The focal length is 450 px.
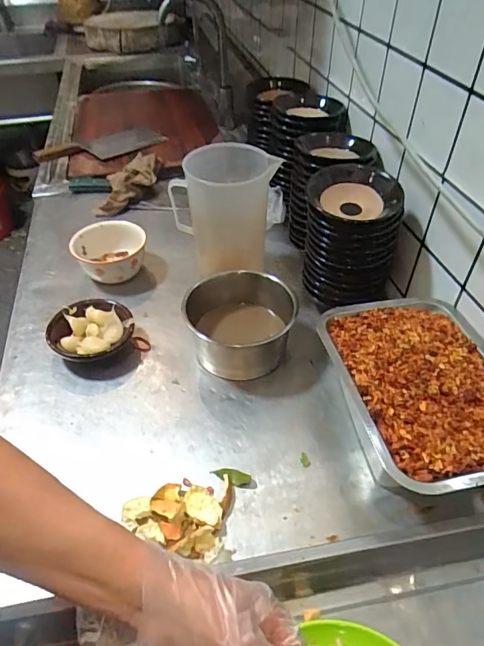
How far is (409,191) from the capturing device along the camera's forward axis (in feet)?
2.063

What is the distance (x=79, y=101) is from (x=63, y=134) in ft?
0.751

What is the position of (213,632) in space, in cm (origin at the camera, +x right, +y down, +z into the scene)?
(-1.8, 19.6, 28.7)

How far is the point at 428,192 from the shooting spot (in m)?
0.606

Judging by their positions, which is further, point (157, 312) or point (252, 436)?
point (157, 312)

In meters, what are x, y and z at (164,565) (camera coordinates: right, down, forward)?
(-0.053, 0.168, 0.313)

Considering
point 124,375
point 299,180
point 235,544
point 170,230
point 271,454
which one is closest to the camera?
point 235,544

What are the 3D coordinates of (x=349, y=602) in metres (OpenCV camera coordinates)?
(0.102, 0.263, 0.425)

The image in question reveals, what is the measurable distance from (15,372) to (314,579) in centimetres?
47.3

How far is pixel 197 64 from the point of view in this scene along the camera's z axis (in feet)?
4.766

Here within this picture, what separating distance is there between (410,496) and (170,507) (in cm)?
26.6

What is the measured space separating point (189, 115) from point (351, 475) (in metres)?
1.081

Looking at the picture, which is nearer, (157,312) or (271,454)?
(271,454)

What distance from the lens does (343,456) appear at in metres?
0.549

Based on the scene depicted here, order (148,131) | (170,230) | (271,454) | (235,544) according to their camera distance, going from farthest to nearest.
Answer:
(148,131)
(170,230)
(271,454)
(235,544)

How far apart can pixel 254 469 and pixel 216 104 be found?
43.59 inches

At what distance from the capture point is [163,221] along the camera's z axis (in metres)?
0.934

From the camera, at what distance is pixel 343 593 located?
0.429 metres

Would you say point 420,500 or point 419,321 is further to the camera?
point 419,321

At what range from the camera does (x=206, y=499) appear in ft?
1.628

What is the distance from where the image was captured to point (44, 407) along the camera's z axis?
59.5cm

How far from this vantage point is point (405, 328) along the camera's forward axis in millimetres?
565

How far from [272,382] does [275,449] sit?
10.5 cm
